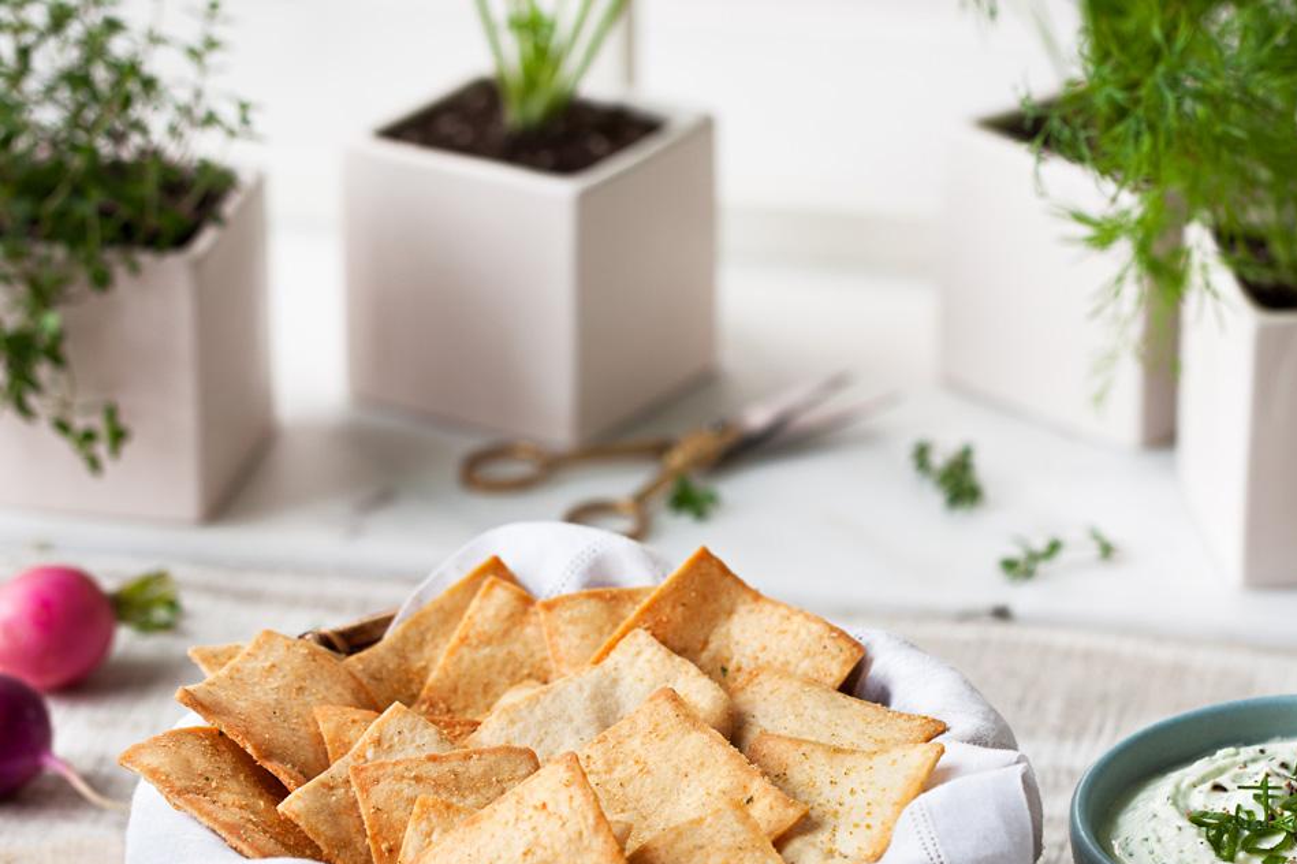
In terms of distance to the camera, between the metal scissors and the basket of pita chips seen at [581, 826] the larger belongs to the metal scissors.
